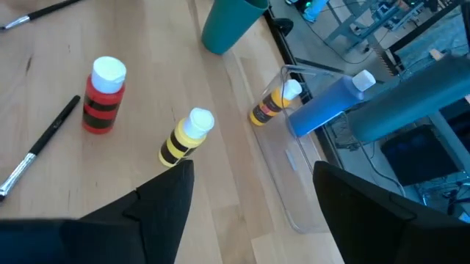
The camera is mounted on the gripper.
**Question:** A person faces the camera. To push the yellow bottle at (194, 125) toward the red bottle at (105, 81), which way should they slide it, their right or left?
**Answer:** right

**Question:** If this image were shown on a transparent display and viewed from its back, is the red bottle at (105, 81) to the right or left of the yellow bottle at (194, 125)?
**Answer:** right

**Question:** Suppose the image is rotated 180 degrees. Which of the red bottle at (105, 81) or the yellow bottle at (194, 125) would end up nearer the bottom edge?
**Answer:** the red bottle

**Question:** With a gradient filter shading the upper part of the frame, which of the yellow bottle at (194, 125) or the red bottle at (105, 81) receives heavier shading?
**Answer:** the red bottle

